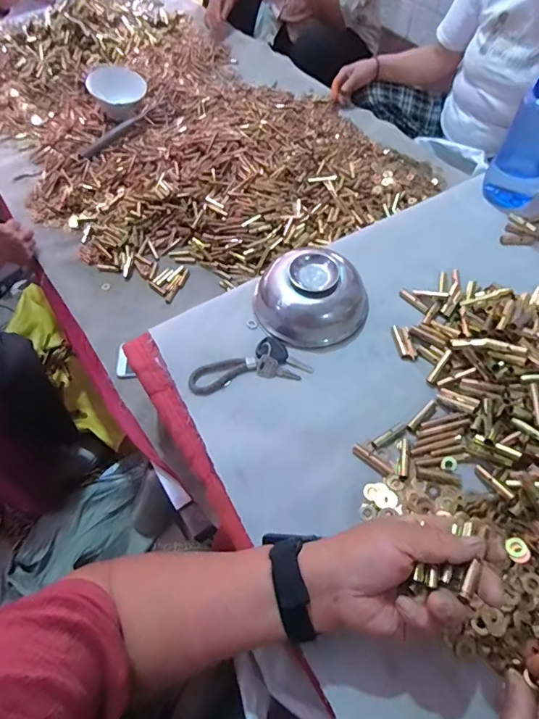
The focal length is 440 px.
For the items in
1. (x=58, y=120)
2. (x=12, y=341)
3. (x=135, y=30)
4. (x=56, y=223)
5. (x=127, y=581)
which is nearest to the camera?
(x=127, y=581)

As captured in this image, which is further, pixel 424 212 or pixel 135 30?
pixel 135 30

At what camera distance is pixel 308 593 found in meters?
0.321

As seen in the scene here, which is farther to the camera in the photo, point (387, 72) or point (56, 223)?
point (387, 72)

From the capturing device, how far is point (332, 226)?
870 millimetres

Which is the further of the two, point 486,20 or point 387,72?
point 387,72

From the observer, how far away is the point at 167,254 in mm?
912

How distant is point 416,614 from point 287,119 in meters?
1.132

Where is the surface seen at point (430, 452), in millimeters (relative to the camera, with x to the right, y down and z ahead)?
(166, 96, 456)

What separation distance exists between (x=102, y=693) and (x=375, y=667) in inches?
8.35

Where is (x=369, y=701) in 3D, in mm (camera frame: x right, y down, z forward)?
(80, 274, 354)

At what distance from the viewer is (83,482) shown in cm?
107.4

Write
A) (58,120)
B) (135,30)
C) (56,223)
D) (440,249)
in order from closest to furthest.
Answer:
(440,249), (56,223), (58,120), (135,30)

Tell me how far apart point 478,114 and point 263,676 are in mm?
1298

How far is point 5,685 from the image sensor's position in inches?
9.05

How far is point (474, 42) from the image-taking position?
3.540 ft

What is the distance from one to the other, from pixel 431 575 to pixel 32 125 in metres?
1.408

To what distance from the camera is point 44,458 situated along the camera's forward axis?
39.88 inches

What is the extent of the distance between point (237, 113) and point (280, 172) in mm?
270

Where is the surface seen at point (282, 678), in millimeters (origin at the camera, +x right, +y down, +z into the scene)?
(13, 302, 418)

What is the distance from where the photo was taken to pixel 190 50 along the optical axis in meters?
1.393

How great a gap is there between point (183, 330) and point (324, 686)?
382mm

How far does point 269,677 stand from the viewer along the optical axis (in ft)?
1.354
